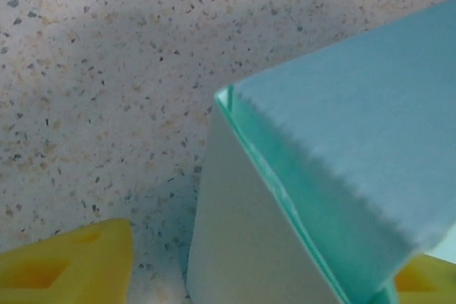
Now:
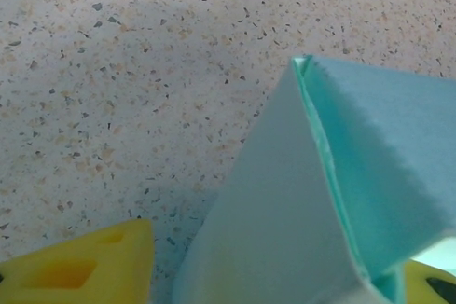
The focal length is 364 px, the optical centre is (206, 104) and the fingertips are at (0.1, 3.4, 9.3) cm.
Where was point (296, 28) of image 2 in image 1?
out of view
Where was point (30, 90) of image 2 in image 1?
out of view
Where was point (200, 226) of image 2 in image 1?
[157, 203]
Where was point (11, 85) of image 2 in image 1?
out of view
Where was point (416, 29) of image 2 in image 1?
out of view
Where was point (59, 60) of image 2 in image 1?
out of view
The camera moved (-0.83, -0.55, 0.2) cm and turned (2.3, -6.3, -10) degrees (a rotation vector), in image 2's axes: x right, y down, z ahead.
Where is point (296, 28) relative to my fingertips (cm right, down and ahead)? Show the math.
Match in image 1: out of view, so can't triangulate
Depth: about 19.2 cm
Right of the camera = (x - centre x) * depth / focal length = (296 - 206) * 19.2 / 364 = 4.7 cm
Down from the camera = (y - centre y) * depth / focal length = (28 - 104) * 19.2 / 364 = -4.0 cm
Offset = (right, down, depth) - fingertips = (4.7, -4.0, 19.2) - (0.1, 3.4, 9.3) = (4.6, -7.4, 9.9) cm
Would the fingertips close on that exact spot? no
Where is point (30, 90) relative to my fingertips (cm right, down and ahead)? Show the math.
Match in image 1: out of view, so can't triangulate
Depth: about 14.0 cm
Right of the camera = (x - centre x) * depth / focal length = (30 - 206) * 14.0 / 364 = -6.8 cm
Down from the camera = (y - centre y) * depth / focal length = (90 - 104) * 14.0 / 364 = -0.5 cm
Offset = (right, down, depth) - fingertips = (-6.8, -0.5, 14.0) - (0.1, 3.4, 9.3) = (-6.9, -3.9, 4.7) cm
Would the fingertips close on that exact spot? no
